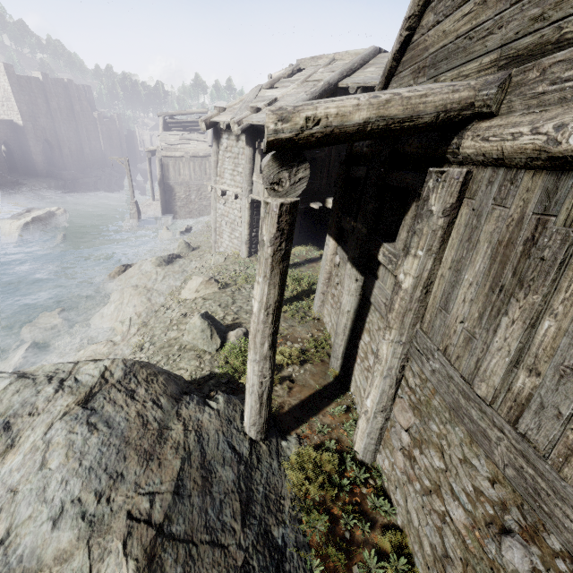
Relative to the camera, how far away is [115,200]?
3666 centimetres

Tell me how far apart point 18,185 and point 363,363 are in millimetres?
46759

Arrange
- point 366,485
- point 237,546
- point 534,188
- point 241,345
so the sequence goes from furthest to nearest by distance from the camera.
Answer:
point 241,345 → point 366,485 → point 237,546 → point 534,188

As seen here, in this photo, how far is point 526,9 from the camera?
8.43 ft

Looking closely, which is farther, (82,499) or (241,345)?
(241,345)

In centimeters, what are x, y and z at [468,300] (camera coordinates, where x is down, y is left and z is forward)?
(15, -194, 304)

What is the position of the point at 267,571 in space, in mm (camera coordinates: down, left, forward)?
(3348, 226, 3363)

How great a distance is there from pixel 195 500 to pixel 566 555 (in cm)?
355

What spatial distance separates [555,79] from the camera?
7.44 feet

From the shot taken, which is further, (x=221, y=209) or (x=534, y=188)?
(x=221, y=209)

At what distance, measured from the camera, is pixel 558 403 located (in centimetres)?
206

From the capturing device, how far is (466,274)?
311cm

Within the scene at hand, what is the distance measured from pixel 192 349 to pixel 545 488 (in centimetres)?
707

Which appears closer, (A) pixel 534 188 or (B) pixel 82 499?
(A) pixel 534 188

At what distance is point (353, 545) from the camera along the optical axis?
12.9 ft

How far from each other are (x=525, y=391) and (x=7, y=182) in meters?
48.5

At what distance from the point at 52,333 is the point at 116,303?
233 cm

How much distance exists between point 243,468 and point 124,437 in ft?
5.75

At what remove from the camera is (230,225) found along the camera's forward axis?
14.4 metres

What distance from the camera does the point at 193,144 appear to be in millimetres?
26594

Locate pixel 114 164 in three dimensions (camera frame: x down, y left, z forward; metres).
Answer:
(-23.10, 32.58, 54.16)

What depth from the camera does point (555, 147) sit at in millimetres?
2121

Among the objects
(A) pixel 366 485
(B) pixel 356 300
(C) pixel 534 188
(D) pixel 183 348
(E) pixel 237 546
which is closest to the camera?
(C) pixel 534 188
